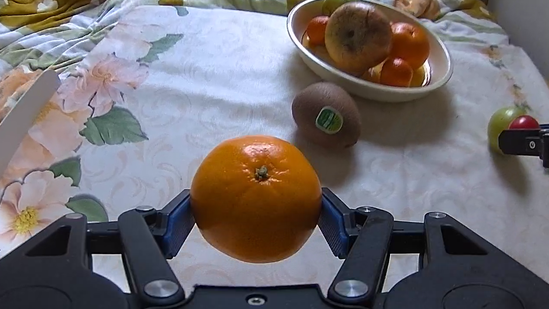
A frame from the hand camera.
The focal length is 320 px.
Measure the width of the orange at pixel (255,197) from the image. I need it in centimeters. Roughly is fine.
about 5 centimeters
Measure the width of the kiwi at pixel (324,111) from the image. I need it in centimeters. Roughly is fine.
about 5 centimeters
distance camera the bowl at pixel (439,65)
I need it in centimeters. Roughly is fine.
about 33 centimeters
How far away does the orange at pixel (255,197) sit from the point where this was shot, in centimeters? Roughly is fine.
about 11 centimeters
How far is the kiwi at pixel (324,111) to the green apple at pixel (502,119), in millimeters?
about 192 millimeters
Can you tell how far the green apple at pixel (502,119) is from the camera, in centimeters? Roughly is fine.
about 25 centimeters
